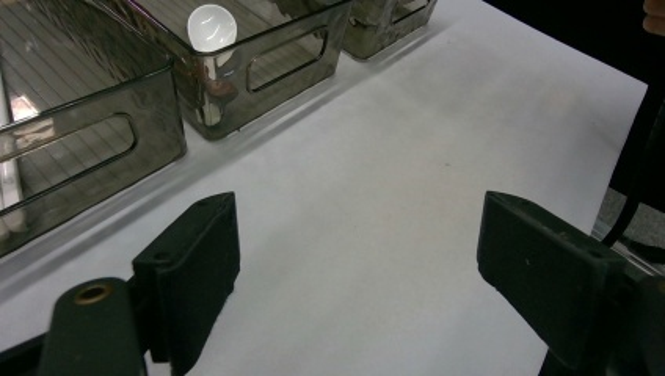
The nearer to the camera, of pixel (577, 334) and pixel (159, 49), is pixel (577, 334).
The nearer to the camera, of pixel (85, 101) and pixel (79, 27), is pixel (85, 101).
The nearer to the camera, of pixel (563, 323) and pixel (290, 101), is pixel (563, 323).
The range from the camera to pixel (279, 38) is 232 millimetres.
